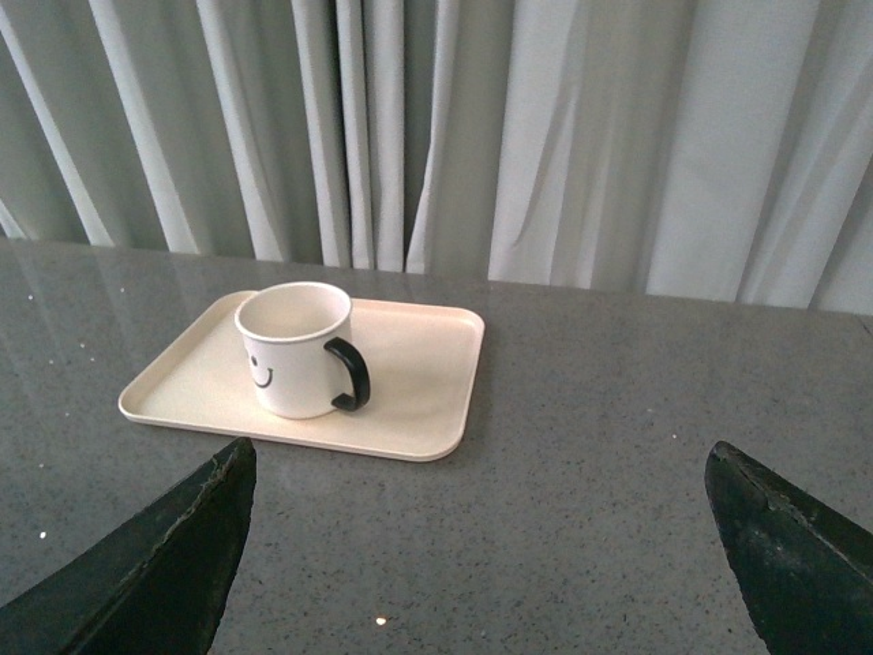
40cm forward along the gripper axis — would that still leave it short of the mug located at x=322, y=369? No
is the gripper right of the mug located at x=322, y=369 Yes
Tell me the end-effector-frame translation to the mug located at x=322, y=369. 10.0cm to the left, 17.1cm down, 28.4cm forward
